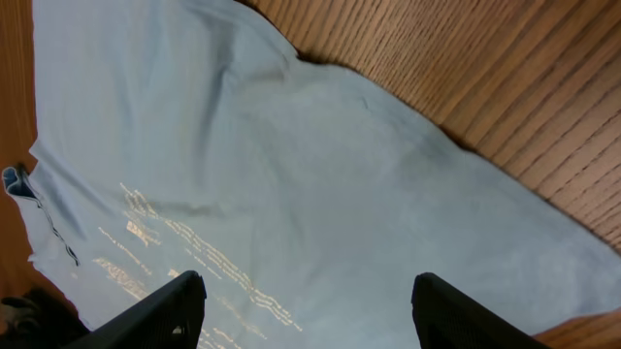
Distance to pixel (80, 333) exceeds distance to pixel (42, 214) by how much?
1) 8 centimeters
2) 4 centimeters
3) 14 centimeters
-> 3) 14 centimeters
